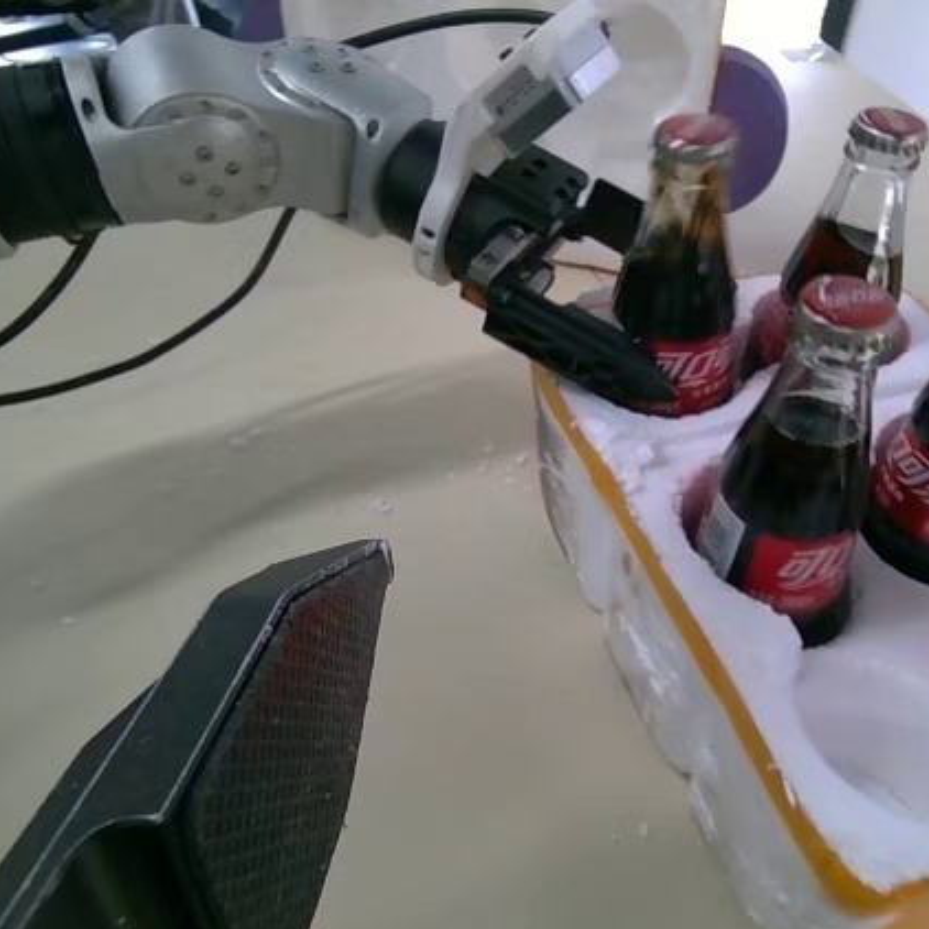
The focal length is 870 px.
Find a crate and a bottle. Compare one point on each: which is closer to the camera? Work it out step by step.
Crate: at (751, 663), depth: about 25.6 cm
Bottle: at (674, 263), depth: about 30.0 cm
Comparison: 25.6 < 30.0
Closer: crate
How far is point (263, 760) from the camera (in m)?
0.067
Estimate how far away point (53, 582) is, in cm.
38.0
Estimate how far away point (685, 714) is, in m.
0.291
